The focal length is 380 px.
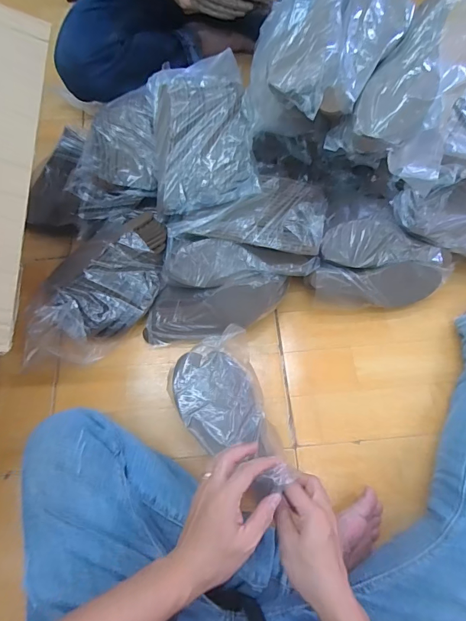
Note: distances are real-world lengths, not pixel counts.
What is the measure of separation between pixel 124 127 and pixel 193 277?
318 millimetres

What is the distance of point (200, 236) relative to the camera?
0.629 m

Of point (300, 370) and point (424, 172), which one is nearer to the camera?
point (424, 172)

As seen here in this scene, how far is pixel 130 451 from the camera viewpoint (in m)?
0.510

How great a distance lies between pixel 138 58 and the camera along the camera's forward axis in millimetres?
829

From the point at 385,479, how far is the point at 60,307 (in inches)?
23.63

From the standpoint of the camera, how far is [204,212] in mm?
633

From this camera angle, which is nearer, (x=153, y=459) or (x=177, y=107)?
(x=153, y=459)

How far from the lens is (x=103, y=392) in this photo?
65.7 centimetres

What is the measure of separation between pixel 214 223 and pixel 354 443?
1.406ft

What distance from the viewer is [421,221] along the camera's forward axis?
640 mm

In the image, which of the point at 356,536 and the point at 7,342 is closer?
the point at 7,342

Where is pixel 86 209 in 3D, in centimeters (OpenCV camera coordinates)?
(-26.7, -18.4, 68.5)

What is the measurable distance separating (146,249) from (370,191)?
457 mm

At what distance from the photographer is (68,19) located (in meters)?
0.785

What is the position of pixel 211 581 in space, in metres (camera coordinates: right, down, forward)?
(-0.020, 0.254, 0.353)

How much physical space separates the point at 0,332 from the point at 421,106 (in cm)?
55.5

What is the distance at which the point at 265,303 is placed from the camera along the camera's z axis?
630 millimetres

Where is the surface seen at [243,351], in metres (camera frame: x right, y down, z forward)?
(0.017, 0.066, 0.602)

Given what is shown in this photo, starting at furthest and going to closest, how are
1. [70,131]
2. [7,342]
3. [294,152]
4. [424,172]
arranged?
1. [70,131]
2. [294,152]
3. [424,172]
4. [7,342]

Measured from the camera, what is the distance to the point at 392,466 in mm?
601

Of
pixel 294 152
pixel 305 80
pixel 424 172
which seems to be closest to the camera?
pixel 305 80

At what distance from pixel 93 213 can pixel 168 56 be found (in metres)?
0.471
